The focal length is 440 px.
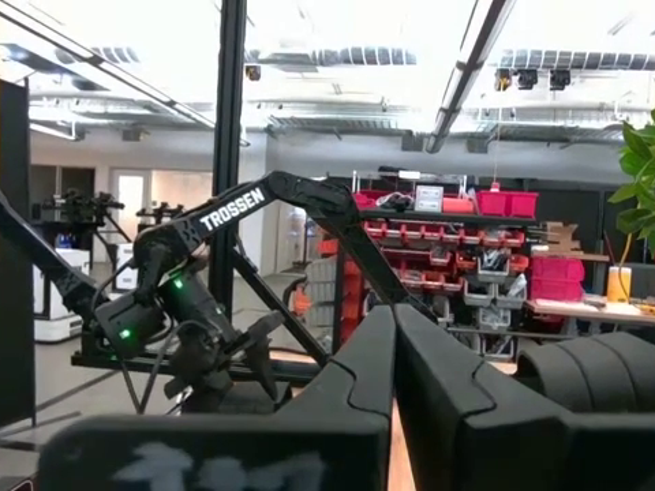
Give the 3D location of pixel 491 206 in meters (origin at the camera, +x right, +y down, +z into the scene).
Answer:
(0.808, -0.191, 2.128)

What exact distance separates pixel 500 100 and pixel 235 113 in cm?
374.2

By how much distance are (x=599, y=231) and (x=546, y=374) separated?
4095 mm

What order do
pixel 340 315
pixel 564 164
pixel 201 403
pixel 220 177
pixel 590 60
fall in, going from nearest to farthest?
1. pixel 201 403
2. pixel 220 177
3. pixel 340 315
4. pixel 590 60
5. pixel 564 164

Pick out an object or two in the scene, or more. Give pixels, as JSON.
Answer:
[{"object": "table", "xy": [400, 461]}]

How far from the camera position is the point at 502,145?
4188 millimetres

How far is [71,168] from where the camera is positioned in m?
4.69

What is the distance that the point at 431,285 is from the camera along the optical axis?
217.0cm

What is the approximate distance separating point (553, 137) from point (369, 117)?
1754 millimetres

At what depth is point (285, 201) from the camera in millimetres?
633

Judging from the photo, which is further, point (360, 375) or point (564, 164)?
point (564, 164)

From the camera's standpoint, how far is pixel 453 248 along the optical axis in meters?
2.17

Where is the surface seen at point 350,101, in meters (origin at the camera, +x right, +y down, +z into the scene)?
(0.223, -1.398, 4.283)

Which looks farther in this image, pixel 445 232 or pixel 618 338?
pixel 445 232

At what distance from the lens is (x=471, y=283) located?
211.7 cm

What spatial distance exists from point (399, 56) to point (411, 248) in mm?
1944

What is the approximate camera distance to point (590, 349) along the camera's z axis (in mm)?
278

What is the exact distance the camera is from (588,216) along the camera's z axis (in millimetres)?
3709
